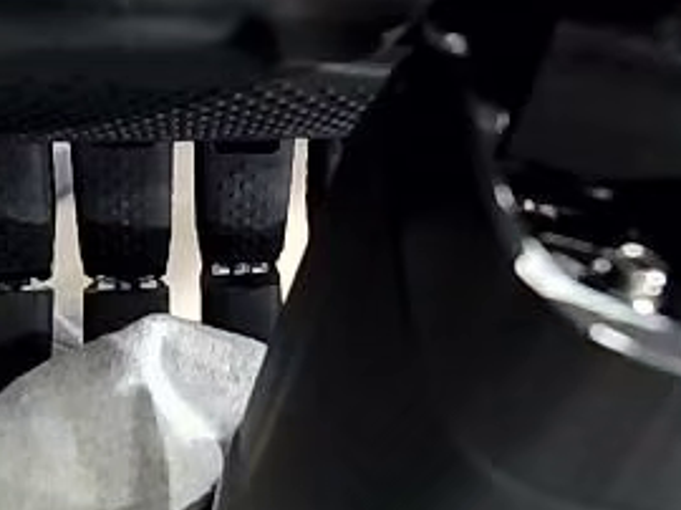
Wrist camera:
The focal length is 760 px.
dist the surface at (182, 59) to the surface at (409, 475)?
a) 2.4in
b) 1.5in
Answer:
b
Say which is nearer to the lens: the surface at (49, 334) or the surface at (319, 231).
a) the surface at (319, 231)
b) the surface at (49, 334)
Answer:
a
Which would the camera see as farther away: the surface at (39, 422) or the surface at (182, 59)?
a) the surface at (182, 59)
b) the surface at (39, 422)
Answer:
b
